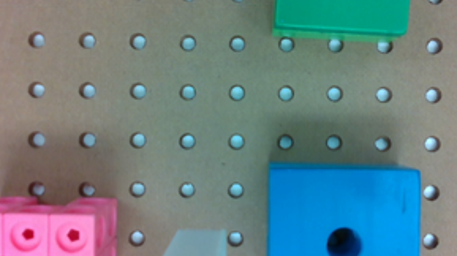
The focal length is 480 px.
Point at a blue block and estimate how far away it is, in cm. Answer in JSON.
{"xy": [343, 237], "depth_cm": 24.9}
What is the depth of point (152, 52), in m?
0.248
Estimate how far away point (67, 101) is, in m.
0.248
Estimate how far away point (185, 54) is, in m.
0.248
